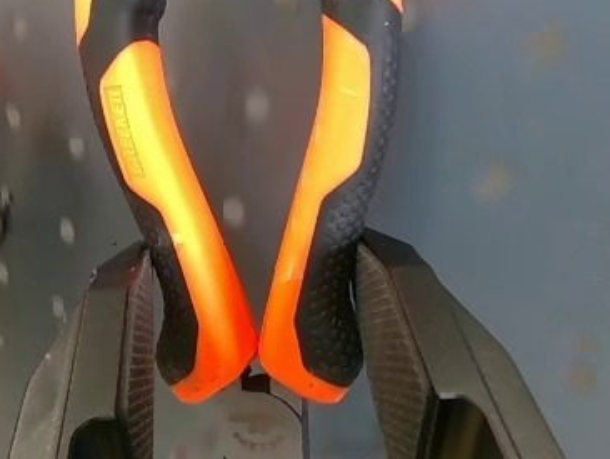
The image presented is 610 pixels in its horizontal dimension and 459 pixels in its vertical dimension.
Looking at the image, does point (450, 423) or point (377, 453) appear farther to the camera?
point (377, 453)

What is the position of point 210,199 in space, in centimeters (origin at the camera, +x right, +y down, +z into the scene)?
(-2.2, -0.7, 14.8)

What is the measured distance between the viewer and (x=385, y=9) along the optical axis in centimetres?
9.7

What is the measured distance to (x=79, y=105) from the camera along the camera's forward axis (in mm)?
158

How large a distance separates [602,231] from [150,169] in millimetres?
77

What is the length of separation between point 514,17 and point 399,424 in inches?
2.76

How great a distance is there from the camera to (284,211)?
5.58 inches

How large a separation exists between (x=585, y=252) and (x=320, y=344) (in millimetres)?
50

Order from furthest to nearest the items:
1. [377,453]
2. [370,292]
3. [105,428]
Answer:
[377,453]
[370,292]
[105,428]

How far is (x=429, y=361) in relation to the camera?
0.274 feet

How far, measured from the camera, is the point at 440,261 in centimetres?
13.2

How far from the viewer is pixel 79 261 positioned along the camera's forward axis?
17.2 centimetres

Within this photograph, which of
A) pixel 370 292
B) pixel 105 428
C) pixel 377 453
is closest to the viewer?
pixel 105 428

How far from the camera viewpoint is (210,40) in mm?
138

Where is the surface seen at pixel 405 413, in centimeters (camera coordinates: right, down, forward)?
(1.3, 2.4, 8.8)

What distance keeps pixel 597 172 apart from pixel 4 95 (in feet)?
0.467

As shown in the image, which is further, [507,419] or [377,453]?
[377,453]

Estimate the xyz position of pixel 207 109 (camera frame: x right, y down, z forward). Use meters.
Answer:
(-0.022, -0.026, 0.143)

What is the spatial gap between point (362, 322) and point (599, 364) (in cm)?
4.7

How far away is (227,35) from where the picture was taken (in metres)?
0.136

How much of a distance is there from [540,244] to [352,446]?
5.9 cm

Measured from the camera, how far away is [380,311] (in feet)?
0.323

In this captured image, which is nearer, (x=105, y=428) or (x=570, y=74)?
(x=105, y=428)
